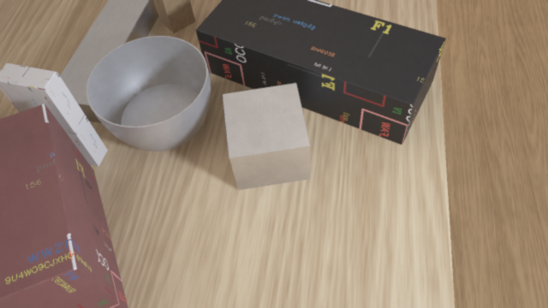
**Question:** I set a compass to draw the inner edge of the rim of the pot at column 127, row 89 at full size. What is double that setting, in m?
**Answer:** 0.103

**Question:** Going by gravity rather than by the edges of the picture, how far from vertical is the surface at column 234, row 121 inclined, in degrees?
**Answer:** 90

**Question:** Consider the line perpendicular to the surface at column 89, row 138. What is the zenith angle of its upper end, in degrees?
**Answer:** 90

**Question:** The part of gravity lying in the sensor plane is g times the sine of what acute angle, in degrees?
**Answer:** 34

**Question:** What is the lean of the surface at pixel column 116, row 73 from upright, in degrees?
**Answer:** 9

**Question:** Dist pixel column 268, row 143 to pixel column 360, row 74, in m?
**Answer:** 0.099

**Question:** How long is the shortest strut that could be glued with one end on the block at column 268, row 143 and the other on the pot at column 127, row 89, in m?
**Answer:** 0.016

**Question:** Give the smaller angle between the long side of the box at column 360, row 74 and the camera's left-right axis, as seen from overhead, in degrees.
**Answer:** 29

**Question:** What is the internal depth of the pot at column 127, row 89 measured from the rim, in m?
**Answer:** 0.052

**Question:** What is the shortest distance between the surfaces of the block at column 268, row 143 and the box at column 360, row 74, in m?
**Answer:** 0.014

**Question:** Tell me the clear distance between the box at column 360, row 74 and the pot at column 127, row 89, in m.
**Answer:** 0.015

